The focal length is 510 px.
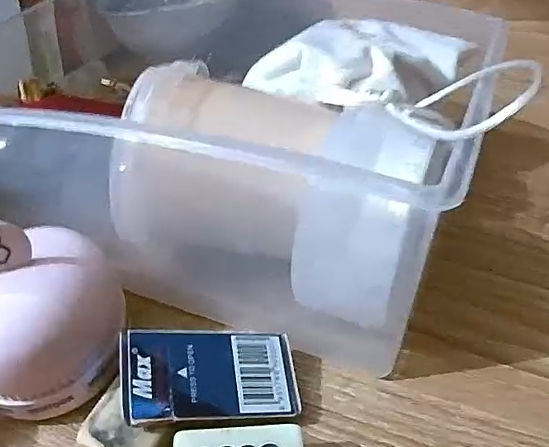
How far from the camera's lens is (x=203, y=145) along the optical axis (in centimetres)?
11.5

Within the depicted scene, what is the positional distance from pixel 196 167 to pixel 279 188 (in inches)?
0.87

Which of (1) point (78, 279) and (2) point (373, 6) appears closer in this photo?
(1) point (78, 279)

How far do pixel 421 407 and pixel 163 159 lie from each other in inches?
3.98

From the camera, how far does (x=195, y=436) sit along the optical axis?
0.391 feet

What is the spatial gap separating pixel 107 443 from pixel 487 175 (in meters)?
0.204

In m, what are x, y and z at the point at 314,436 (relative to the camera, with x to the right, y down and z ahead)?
(0.011, 0.060, 0.134)

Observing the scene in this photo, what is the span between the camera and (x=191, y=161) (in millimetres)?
123

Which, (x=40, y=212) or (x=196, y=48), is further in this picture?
(x=196, y=48)

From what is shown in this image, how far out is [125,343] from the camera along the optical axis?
13.5cm

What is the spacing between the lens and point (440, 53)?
0.667ft

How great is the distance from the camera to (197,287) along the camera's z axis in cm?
16.1

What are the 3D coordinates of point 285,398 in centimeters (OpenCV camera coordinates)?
(0.3, 4.9, 13.7)

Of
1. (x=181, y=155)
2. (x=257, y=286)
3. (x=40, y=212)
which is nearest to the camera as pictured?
(x=181, y=155)

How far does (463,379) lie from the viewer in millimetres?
146

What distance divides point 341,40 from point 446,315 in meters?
0.108

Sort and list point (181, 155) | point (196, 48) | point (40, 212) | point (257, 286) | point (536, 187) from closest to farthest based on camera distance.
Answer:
point (181, 155)
point (257, 286)
point (40, 212)
point (536, 187)
point (196, 48)

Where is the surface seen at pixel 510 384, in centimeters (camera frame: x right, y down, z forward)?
(7.5, 4.9, 14.3)

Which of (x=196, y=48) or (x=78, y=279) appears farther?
(x=196, y=48)

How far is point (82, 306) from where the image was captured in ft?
0.457

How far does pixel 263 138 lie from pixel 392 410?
8.9 cm

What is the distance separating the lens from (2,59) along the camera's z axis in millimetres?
252

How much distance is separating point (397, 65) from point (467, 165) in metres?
0.086
